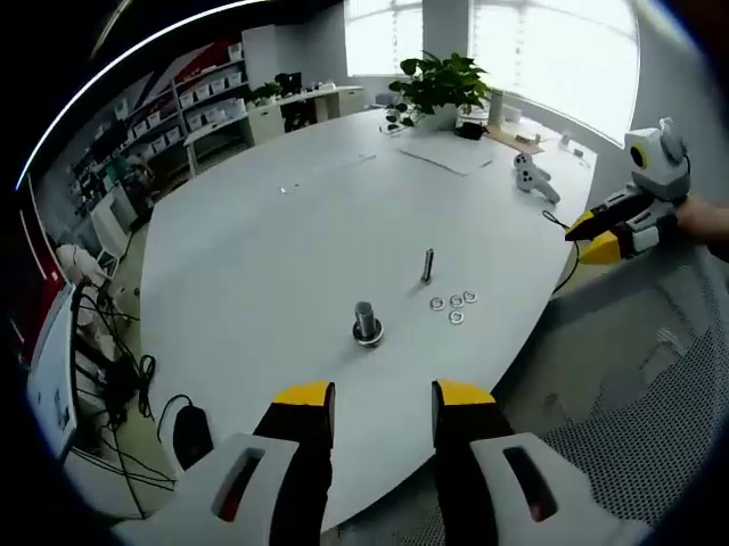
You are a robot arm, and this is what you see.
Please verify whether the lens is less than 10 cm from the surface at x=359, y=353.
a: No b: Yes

a

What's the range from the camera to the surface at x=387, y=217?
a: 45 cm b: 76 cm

a

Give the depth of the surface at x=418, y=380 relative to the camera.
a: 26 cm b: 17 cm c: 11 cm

a

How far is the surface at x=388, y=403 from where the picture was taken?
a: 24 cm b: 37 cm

a

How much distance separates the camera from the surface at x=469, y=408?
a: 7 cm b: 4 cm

a

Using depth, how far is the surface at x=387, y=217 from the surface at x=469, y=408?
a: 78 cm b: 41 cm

b

